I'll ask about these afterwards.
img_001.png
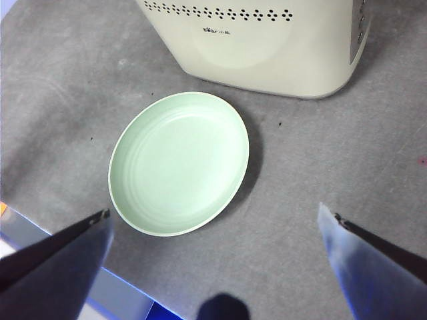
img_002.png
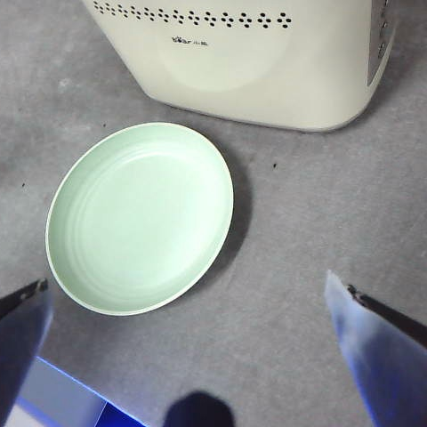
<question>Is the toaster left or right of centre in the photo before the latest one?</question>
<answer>right</answer>
